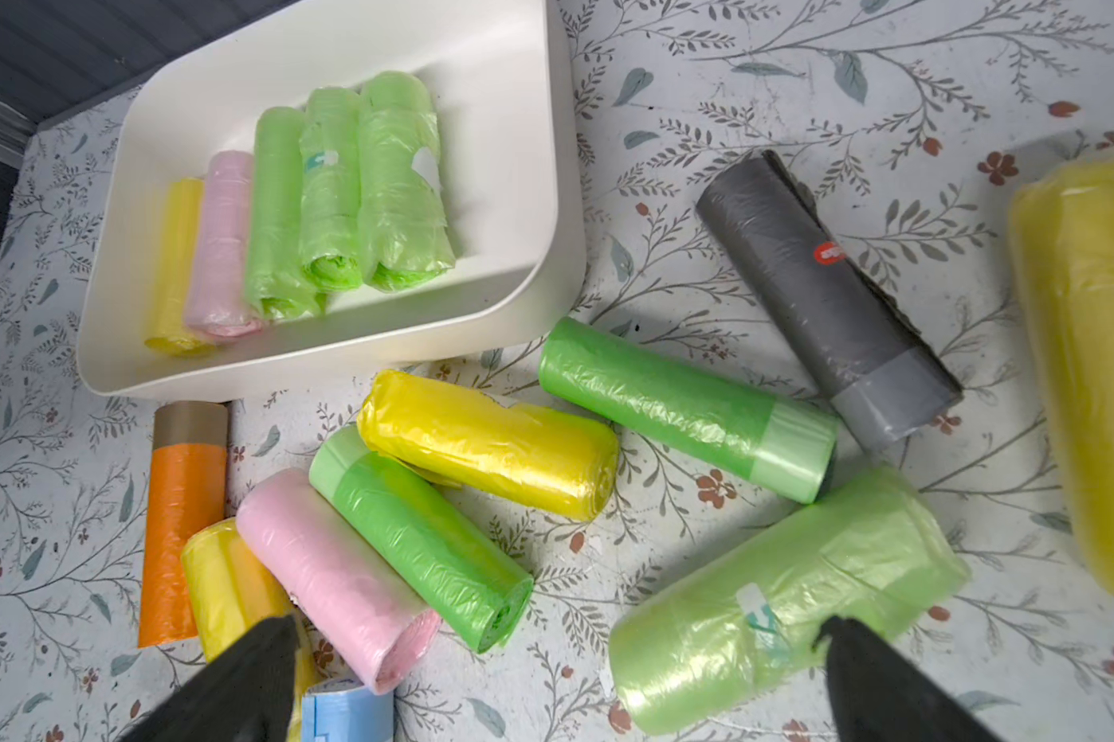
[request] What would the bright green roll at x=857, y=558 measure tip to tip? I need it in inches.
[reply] 5.7 in
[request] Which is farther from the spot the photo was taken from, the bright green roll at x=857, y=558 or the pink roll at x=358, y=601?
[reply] the pink roll
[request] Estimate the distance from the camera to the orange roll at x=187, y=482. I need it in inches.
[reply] 14.4 in
